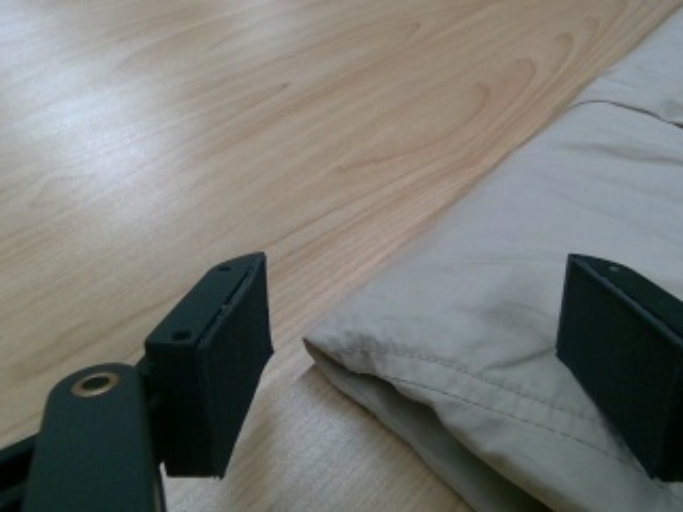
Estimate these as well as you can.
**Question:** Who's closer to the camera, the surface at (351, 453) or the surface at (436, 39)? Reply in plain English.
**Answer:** Comparing how far the surface at (351, 453) and the surface at (436, 39) are from the camera, the nearer is the surface at (351, 453).

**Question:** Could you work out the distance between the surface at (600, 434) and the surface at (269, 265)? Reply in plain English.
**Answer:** The Euclidean distance from the surface at (600, 434) to the surface at (269, 265) measures 10 cm.

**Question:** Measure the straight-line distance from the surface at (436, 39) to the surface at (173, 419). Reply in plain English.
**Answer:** The distance separating the surface at (436, 39) and the surface at (173, 419) is roughly 24 cm.

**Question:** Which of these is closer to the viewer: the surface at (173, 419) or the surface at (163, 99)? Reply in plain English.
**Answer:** Of the surface at (173, 419) and the surface at (163, 99), the camera is closer to the surface at (173, 419).

